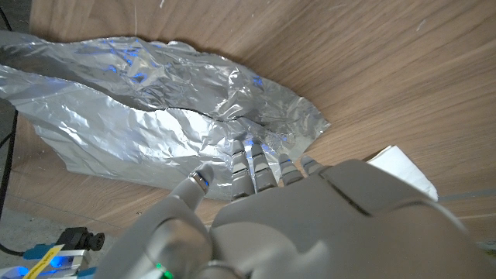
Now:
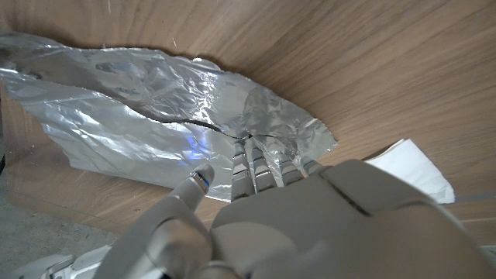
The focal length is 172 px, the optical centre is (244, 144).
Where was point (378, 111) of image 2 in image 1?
[368, 121]
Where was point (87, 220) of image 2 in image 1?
[87, 223]
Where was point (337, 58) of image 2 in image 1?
[332, 78]
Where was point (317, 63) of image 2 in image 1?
[315, 82]
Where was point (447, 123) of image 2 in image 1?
[427, 132]
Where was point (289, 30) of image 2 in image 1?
[291, 55]
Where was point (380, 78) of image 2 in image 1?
[369, 94]
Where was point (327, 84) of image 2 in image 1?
[323, 98]
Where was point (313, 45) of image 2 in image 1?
[311, 67]
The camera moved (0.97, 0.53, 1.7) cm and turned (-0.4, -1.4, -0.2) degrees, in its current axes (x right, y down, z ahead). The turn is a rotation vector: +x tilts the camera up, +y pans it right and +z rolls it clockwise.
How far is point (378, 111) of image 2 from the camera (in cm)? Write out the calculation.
Match in image 1: (368, 121)
Lens distortion: small
Without the rotation = (368, 121) rotated by (0.4, 1.4, 0.2) degrees = (375, 120)
Disparity in y = 120 − 111 = 9 px, too small to triangulate
Depth ≈ 15.1 cm
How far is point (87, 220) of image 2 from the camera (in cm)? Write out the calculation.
Match in image 1: (87, 223)
Lens distortion: small, but non-square pixels can throw off triangulation
Depth ≈ 60.5 cm
